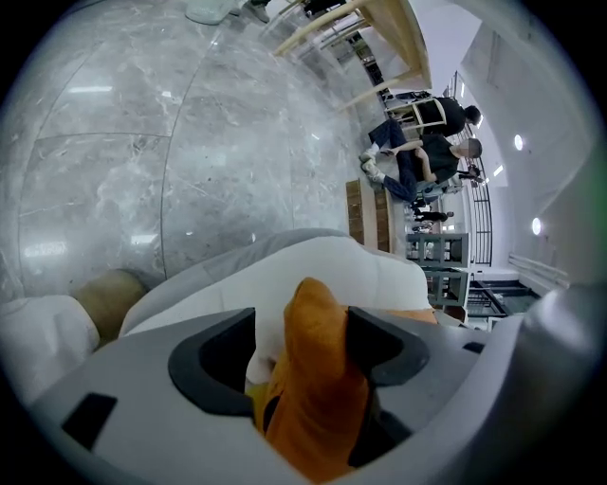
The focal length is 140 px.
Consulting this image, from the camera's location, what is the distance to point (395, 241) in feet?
3.90

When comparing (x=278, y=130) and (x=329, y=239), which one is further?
(x=278, y=130)

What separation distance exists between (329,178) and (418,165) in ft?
3.56

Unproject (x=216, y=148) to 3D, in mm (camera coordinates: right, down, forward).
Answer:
(-233, -253, 319)

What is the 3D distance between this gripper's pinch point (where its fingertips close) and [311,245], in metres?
0.07

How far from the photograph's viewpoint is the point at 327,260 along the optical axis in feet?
0.53

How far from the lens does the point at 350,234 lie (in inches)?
34.87

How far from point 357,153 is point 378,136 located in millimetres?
313

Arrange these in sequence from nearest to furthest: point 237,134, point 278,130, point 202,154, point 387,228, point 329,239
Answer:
point 329,239 < point 202,154 < point 237,134 < point 278,130 < point 387,228

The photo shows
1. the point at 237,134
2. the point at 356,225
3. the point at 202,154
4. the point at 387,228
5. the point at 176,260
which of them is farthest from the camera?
the point at 387,228

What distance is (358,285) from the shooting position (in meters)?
0.18

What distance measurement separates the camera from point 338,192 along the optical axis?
2.638ft

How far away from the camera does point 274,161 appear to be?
1.532ft

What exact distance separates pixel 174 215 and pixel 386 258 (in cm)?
44.6

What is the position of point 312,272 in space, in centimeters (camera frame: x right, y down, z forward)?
(1.2, 3.5, 15.5)

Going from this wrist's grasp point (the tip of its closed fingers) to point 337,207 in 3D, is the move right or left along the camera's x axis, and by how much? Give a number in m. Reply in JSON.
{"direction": "right", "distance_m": 0.191}

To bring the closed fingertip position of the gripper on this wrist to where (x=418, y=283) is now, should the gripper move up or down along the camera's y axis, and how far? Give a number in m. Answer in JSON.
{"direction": "down", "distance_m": 0.037}

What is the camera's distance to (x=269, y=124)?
17.53 inches

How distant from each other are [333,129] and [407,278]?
1017mm

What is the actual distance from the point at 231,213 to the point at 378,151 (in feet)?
4.88

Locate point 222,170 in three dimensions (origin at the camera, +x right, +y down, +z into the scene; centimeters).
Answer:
(-21.5, -19.1, 33.7)

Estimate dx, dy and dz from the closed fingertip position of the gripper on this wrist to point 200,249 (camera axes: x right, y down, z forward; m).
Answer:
(-0.249, -0.031, 0.191)

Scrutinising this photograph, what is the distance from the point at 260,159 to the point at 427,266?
195.9 cm

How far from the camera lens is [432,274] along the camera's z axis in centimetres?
130.1

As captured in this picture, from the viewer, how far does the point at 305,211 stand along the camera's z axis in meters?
0.58

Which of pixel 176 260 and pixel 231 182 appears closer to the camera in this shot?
pixel 176 260

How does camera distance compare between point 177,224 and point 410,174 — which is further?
point 410,174
